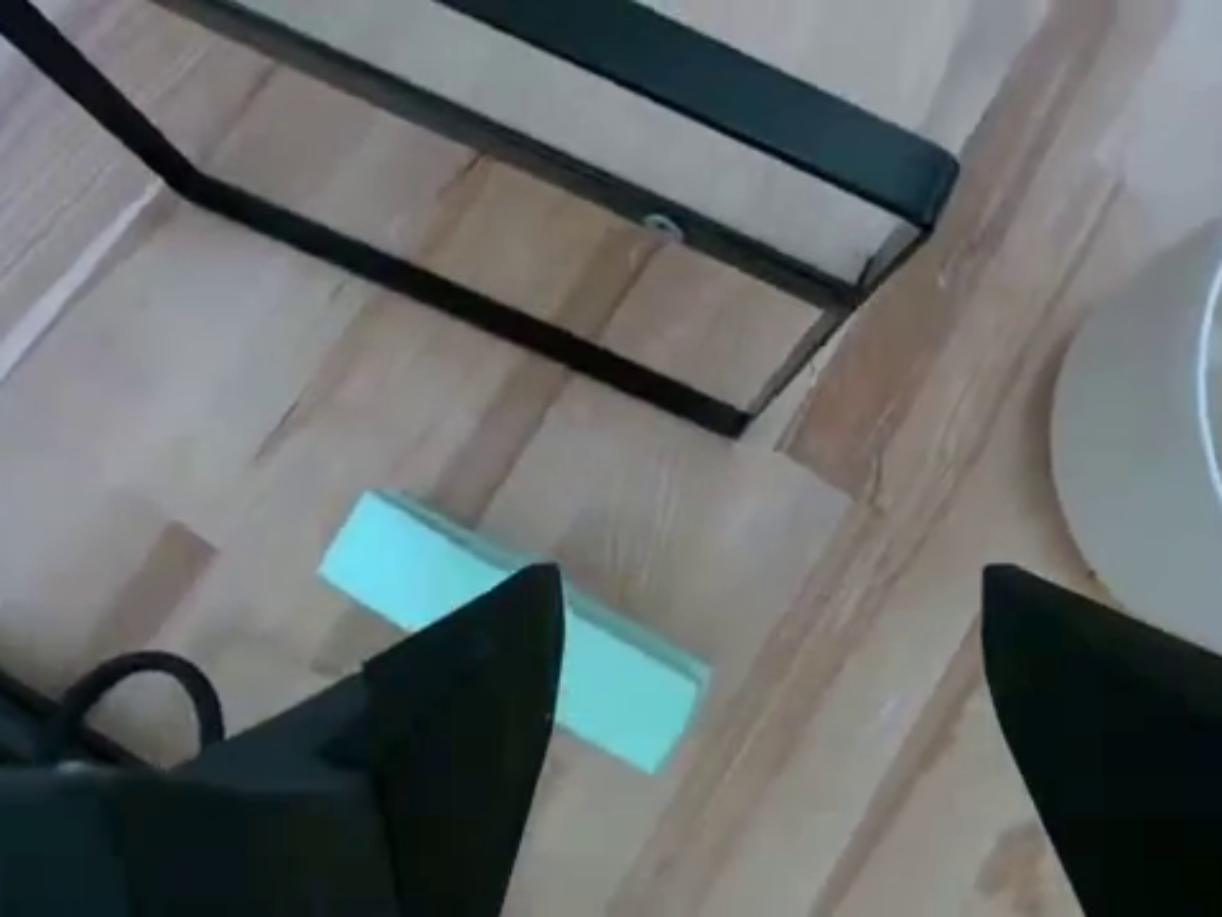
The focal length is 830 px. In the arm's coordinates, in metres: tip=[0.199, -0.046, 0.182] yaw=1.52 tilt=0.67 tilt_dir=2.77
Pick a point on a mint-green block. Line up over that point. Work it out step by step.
Mint-green block: at (625, 689)
Spot straight below the gripper: (638, 655)
Offset right in the picture ≈ -0.004 m
Offset up in the picture ≈ -0.008 m
Picture right, in the arm's axes = (cos(yaw), sin(yaw)) = (cos(1.52), sin(1.52)) = (0.051, 0.999)
Picture up, in the arm's axes = (-sin(yaw), cos(yaw)) = (-0.999, 0.051)
Move = offset right * picture right + offset up * picture up = -0.004 * (0.051, 0.999) + (-0.008) * (-0.999, 0.051) = (0.008, -0.004) m
Goal = tip + move = (0.199, -0.046) + (0.008, -0.004) = (0.207, -0.050) m
Distance to move = sqrt(0.008^2 + (-0.004)^2) = 0.009 m
Lined up already (within 0.02 m)? 0.009 < 0.02, so yes
